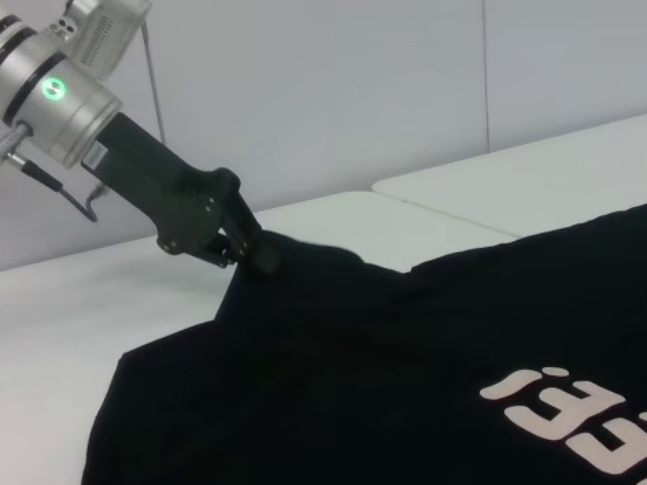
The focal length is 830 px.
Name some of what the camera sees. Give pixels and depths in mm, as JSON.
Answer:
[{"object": "pale wall", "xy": [379, 40], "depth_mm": 883}]

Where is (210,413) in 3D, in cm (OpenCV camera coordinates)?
(-6.0, 9.1, 44.7)

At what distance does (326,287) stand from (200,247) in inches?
3.70

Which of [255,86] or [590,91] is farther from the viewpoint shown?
[590,91]

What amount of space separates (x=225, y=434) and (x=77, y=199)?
0.421 m

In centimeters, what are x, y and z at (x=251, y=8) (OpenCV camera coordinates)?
(-7.0, -22.8, 81.2)

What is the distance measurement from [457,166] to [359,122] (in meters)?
0.127

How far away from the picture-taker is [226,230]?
0.600 metres

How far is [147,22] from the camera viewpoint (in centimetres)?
77.1

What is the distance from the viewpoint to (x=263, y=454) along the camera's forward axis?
0.405m

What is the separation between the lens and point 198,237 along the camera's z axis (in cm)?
58.8

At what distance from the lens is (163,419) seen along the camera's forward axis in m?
0.445

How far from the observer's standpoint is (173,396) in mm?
467

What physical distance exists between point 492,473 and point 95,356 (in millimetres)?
290

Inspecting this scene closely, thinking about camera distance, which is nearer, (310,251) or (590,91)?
(310,251)

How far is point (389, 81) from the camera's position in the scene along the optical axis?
0.903 meters

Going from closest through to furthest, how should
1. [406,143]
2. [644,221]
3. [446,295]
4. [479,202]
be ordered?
[446,295], [644,221], [479,202], [406,143]

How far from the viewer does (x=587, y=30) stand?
3.307 feet
